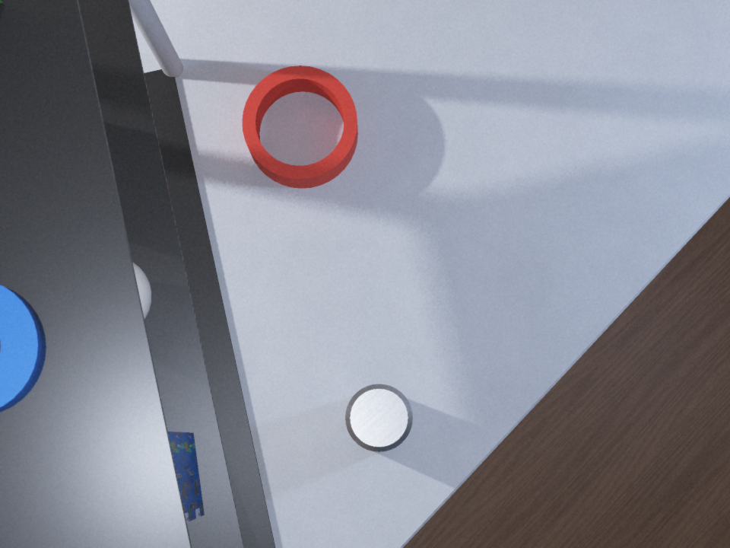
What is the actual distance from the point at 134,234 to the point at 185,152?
11.27 inches

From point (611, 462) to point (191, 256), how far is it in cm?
79.6

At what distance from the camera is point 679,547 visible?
188.1 cm

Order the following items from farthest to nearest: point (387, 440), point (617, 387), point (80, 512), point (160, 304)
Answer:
point (617, 387), point (387, 440), point (160, 304), point (80, 512)

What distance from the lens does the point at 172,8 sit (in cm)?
133.3

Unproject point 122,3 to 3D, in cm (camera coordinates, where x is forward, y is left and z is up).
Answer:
(105.6, 17.3, 19.3)

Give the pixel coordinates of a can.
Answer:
(379,418)

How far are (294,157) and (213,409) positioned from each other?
35.6 centimetres

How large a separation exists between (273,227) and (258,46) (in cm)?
16.4

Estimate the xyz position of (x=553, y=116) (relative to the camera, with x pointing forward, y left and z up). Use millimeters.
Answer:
(1320, -168, 140)

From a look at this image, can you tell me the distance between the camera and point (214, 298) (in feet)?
4.258

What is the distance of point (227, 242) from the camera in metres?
1.309

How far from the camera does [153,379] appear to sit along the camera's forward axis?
2.500 feet

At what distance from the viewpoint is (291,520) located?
1.281 m

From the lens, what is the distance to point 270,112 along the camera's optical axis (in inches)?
52.04

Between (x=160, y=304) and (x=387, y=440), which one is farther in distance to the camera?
(x=387, y=440)

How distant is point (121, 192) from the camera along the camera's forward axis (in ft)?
3.416

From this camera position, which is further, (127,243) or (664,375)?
(664,375)
